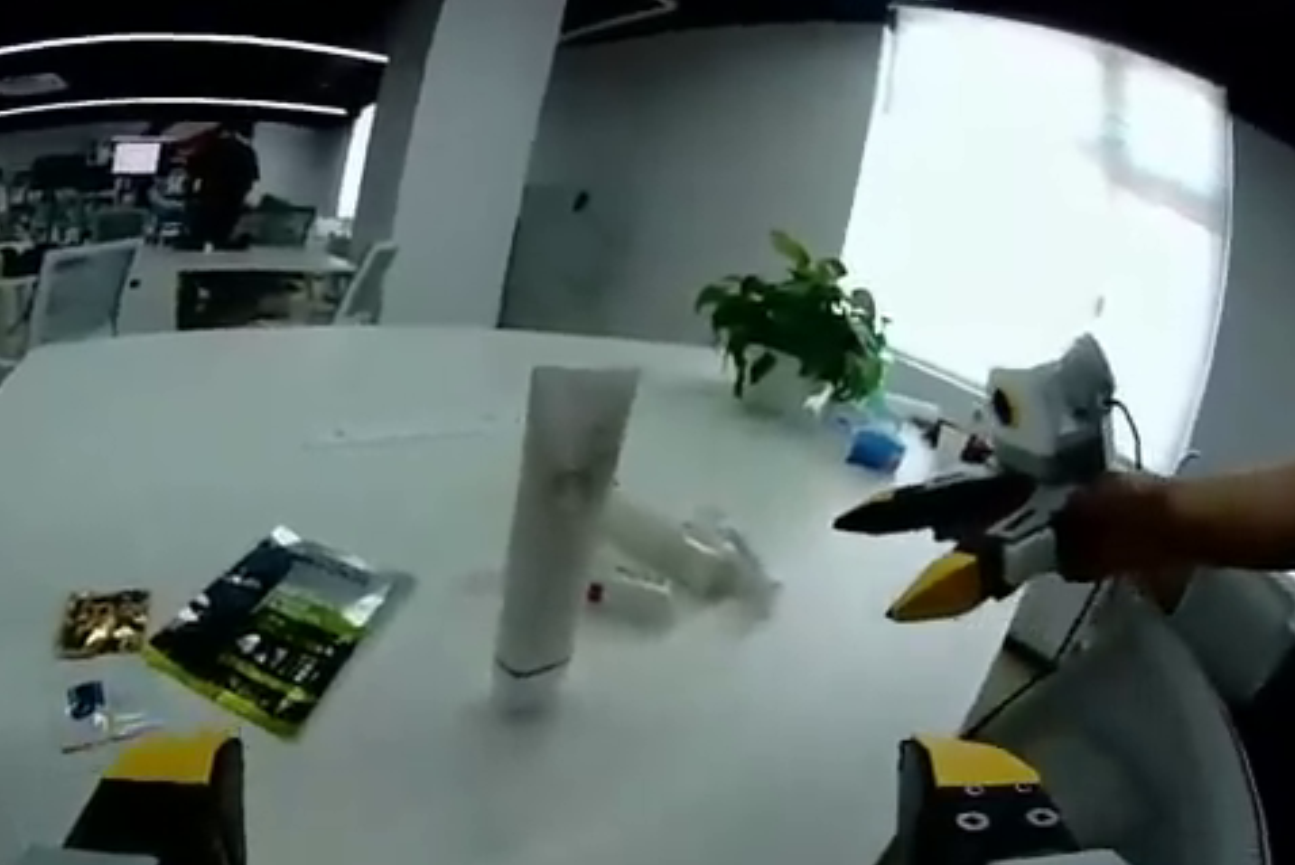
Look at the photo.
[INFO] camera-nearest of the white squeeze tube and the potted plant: the white squeeze tube
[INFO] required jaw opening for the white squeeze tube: 1.5 in
